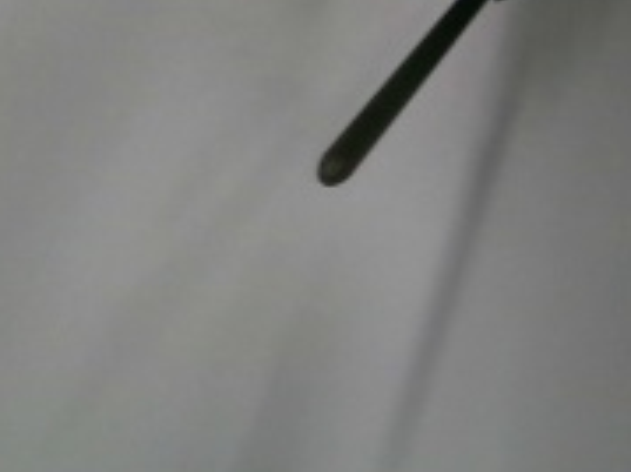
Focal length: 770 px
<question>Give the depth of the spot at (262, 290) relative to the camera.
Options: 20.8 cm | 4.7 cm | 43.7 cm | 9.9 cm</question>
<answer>20.8 cm</answer>
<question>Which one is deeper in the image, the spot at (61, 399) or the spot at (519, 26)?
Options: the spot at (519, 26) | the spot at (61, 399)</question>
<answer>the spot at (519, 26)</answer>
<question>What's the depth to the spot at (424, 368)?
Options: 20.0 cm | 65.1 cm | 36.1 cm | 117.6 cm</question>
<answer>20.0 cm</answer>
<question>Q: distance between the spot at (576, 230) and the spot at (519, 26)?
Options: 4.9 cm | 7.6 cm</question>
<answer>7.6 cm</answer>
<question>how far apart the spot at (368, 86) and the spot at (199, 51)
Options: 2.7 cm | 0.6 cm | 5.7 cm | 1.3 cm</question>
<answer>5.7 cm</answer>
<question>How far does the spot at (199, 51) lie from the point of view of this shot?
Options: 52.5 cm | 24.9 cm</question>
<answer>24.9 cm</answer>
